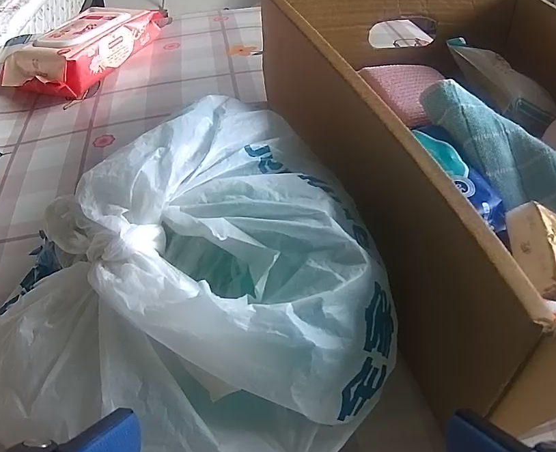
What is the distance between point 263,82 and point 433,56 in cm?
18.2

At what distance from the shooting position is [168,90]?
0.530m

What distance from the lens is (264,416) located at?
202mm

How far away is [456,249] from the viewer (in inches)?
8.02

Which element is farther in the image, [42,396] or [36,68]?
[36,68]

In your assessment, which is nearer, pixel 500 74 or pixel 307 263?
pixel 307 263

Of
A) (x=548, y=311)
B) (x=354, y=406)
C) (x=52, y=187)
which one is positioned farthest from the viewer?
(x=52, y=187)

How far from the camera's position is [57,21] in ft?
3.747

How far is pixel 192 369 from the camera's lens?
0.198 meters

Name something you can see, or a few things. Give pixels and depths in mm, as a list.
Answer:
- checked table (220, 56): 585 mm
- cardboard box (466, 267): 198 mm
- tied plastic bag (214, 300): 185 mm

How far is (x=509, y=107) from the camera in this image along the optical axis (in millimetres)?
425

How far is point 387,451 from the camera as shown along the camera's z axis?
241mm

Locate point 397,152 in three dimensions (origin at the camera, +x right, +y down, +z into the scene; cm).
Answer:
(5.7, -3.6, 24.1)

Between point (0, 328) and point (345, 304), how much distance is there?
166 mm

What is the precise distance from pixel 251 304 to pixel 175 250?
0.055m

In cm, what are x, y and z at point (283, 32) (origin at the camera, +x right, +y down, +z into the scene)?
(0.3, -15.4, 38.3)

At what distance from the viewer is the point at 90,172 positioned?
9.71 inches

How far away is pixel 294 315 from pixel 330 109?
0.568 feet
